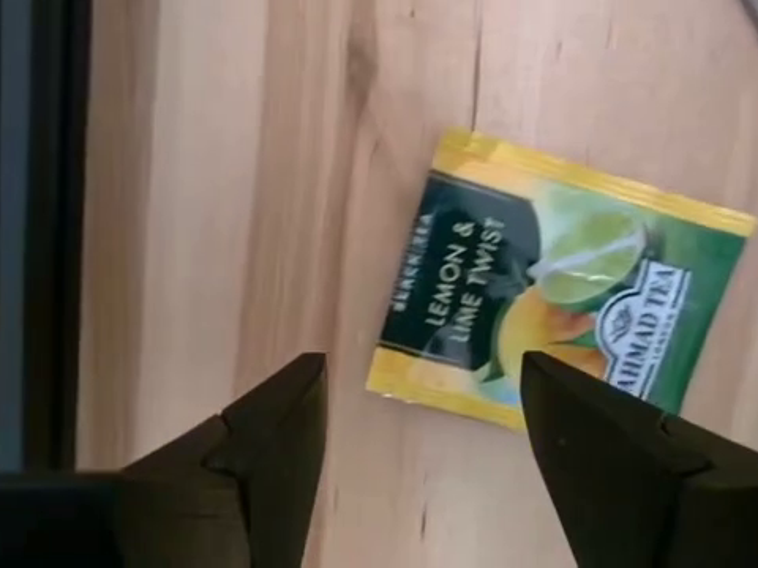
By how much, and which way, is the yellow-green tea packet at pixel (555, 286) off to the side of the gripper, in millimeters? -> Best guess: 32 mm to the right.
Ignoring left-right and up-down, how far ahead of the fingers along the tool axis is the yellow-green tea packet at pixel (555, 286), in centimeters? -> Roughly 2.0 cm ahead of the tips.
